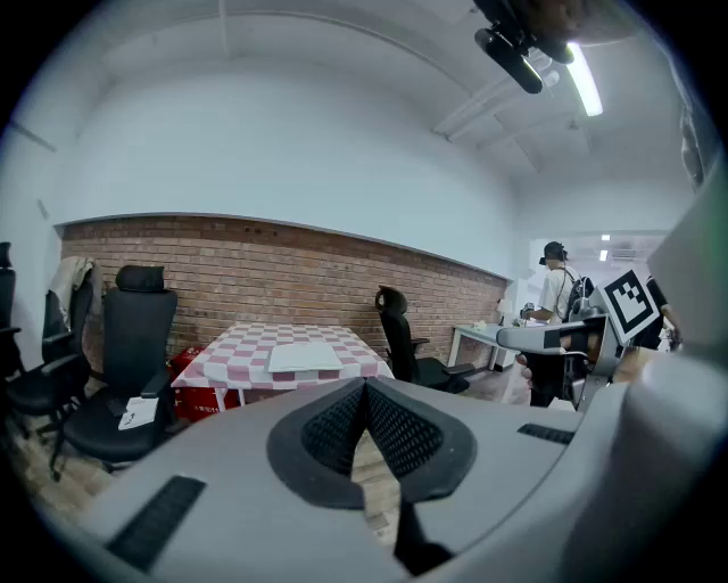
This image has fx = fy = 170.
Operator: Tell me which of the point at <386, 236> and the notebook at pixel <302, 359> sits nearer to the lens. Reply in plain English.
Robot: Between the point at <386, 236> and the notebook at pixel <302, 359>, the lens is nearest to the notebook at pixel <302, 359>.
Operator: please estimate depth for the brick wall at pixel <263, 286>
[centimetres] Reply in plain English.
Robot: In camera coordinates, the brick wall at pixel <263, 286> has a depth of 106 centimetres.
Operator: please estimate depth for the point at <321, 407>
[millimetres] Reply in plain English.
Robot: The distance from the camera to the point at <321, 407> is 68 millimetres.
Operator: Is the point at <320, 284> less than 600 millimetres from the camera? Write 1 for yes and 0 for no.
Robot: 0
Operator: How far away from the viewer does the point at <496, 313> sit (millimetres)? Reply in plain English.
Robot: The point at <496, 313> is at a depth of 2157 millimetres.
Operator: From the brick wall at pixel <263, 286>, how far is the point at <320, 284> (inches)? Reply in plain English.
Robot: In the real scene, the brick wall at pixel <263, 286> and the point at <320, 284> are separated by 15 inches, point to point.
